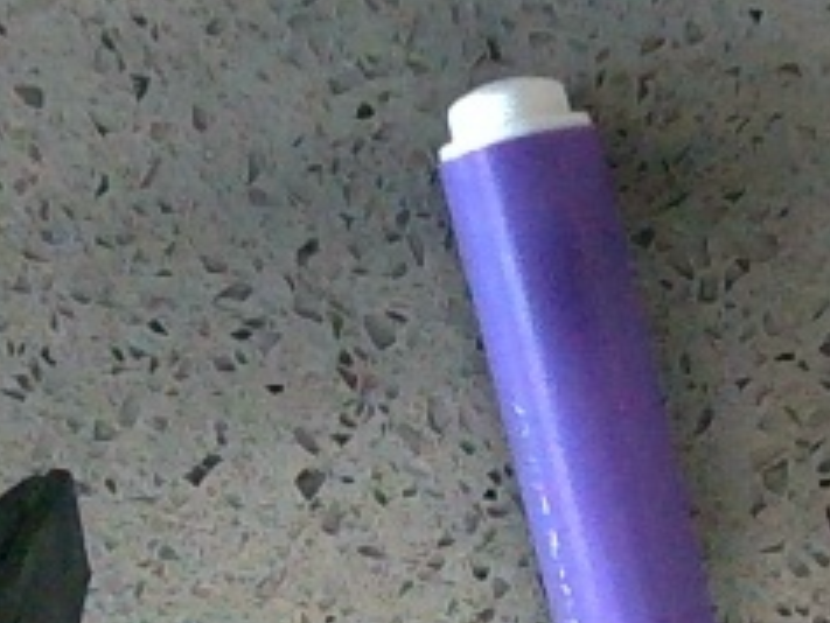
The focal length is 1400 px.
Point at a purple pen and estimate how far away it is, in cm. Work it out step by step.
Position in the image: (527, 183)
Edge pixels: (546, 597), (699, 559)
Size in the image = sqrt((699 - 546)^2 + (597 - 559)^2) = 158 px
True size ≈ 1.5 cm
Distance from the camera = focal length * true size / size in the image = 1400 * 1.5 / 158 = 13.3 cm
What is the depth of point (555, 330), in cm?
13.2
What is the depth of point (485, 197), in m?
0.132
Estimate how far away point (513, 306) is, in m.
0.132
